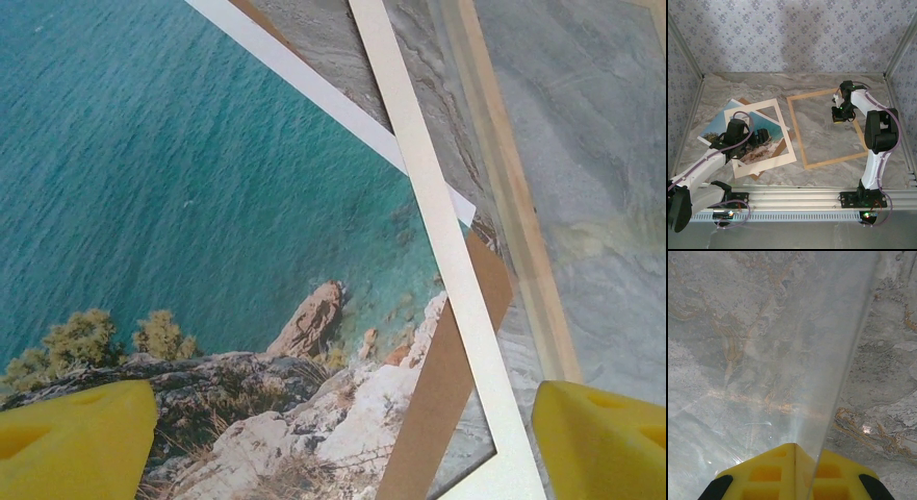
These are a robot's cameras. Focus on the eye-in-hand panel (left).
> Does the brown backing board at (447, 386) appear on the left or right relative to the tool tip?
right
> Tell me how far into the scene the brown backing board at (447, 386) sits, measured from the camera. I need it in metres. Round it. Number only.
0.22
